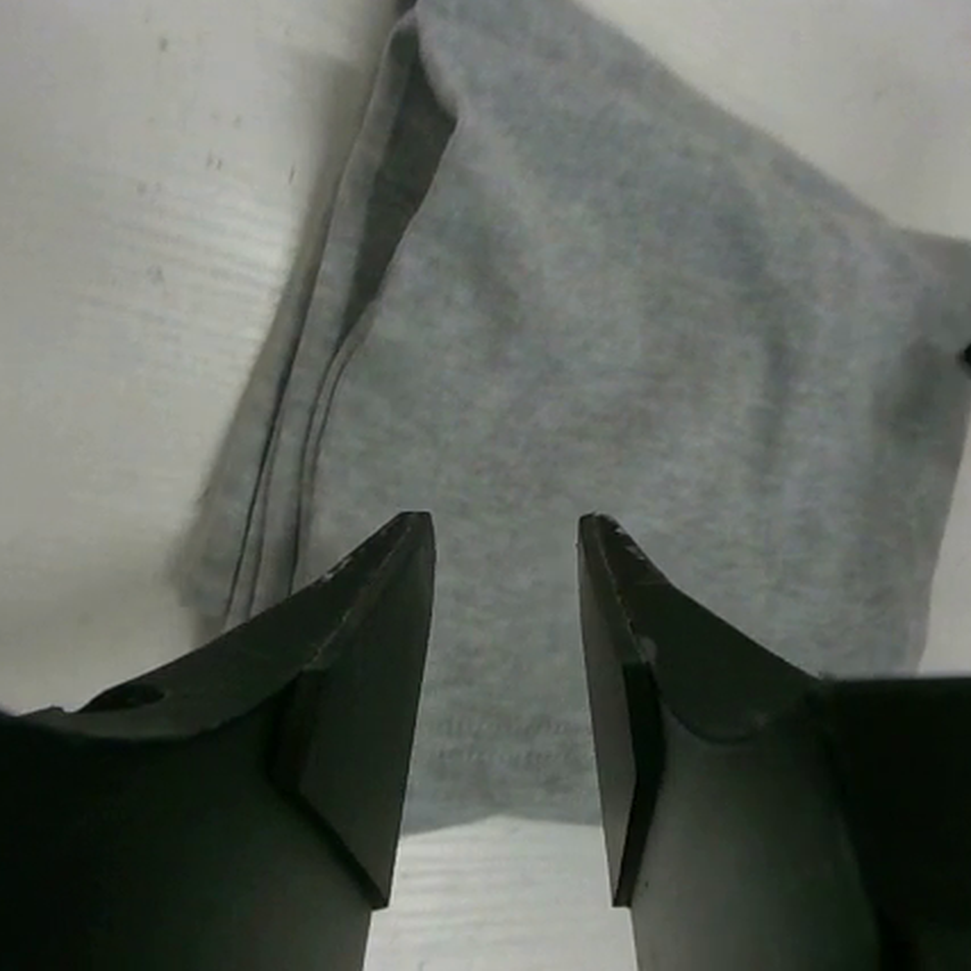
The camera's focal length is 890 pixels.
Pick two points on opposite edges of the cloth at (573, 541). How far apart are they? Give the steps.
Real size ≈ 19.2 cm
Opposite edges: (466, 819), (737, 122)
Apparent size = sqrt((737 - 466)^2 + (819 - 122)^2) = 748 px
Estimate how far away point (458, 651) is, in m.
0.20
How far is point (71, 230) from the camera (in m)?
0.17
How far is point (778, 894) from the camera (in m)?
0.05
